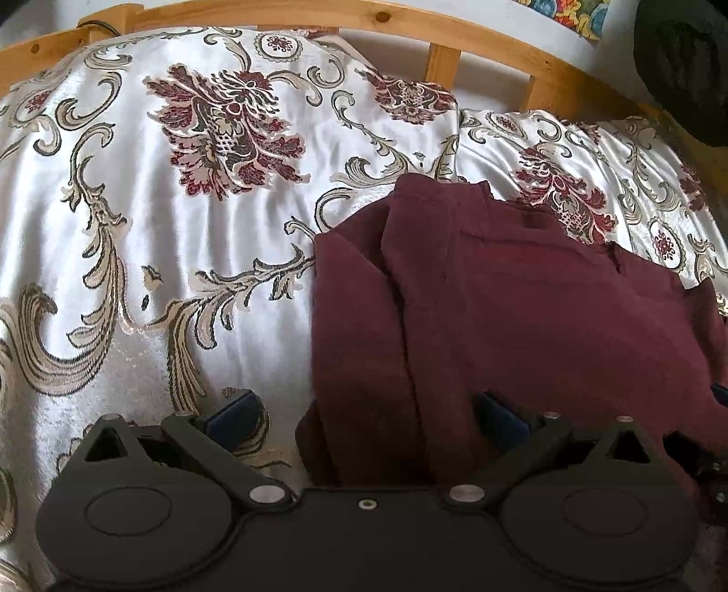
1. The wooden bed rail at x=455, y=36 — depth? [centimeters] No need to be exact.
37 centimeters
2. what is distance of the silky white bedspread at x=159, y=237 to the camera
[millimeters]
153 millimeters
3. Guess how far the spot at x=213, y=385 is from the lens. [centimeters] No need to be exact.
13 centimeters
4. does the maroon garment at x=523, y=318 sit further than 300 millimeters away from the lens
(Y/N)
N
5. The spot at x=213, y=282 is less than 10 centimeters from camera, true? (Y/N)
N
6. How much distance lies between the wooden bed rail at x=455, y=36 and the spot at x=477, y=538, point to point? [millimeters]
573 millimeters
